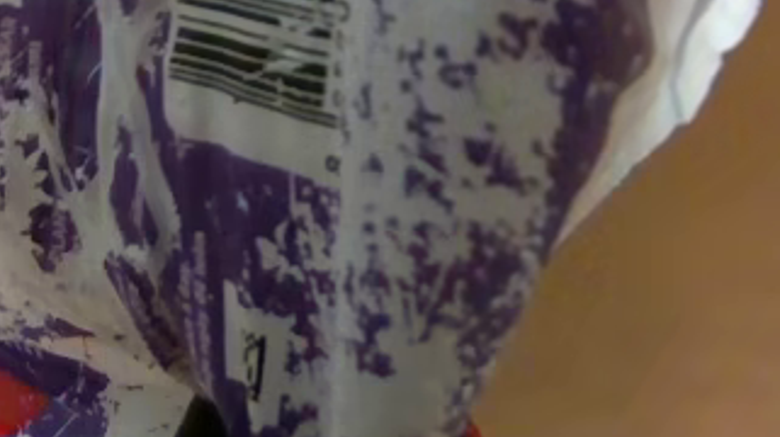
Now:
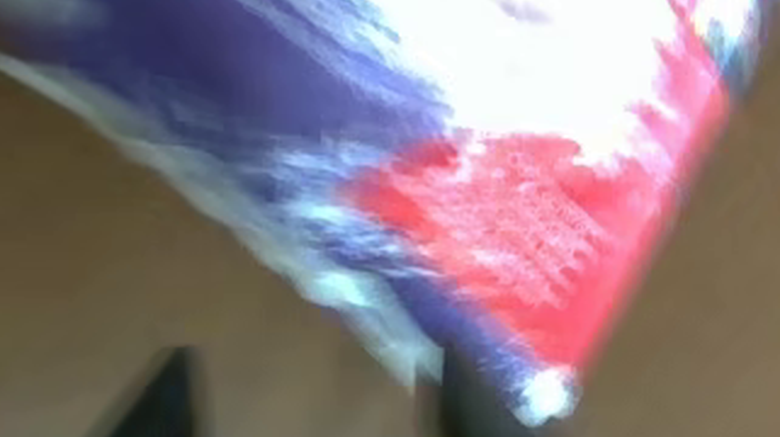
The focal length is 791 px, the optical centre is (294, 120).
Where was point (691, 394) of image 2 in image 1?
out of view
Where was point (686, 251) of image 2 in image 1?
out of view
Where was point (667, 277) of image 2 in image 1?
out of view
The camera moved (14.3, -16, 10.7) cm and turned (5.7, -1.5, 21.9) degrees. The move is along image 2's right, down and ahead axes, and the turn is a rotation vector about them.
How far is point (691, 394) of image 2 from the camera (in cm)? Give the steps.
Match in image 1: out of view, so can't triangulate
Depth by eye ~ 22.4 cm
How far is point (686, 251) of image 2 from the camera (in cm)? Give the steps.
Match in image 1: out of view, so can't triangulate
Depth by eye ~ 23.0 cm
